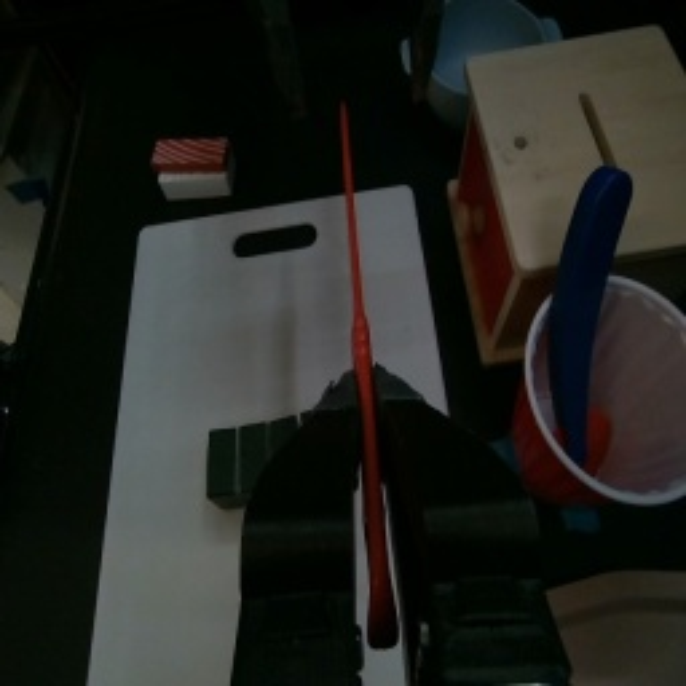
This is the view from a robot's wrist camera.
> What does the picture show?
A dark gripper holds a thin red object above a white cutting board, with a wooden box, a cup, a bowl and some small blocks nearby on a dark surface.
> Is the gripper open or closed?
The gripper is closed on something thin.
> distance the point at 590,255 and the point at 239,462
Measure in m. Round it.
0.24
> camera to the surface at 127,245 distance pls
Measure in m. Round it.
0.42
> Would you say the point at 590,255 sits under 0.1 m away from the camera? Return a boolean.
false
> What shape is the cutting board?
Rectangular
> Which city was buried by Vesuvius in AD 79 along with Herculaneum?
Pompeii was buried by the eruption.
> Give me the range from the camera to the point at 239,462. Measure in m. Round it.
0.31
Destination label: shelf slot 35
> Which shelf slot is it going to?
Shelf slot 35
